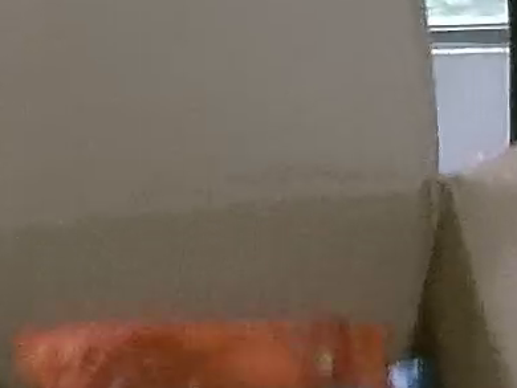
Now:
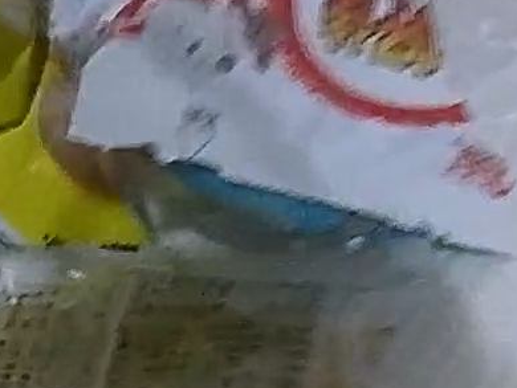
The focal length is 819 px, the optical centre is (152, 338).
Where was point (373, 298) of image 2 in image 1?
out of view
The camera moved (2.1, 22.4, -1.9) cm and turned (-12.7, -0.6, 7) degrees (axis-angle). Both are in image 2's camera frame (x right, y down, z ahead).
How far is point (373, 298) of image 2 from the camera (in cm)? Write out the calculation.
Same point in image 1: out of view, so can't triangulate
Estimated depth ≈ 17.7 cm
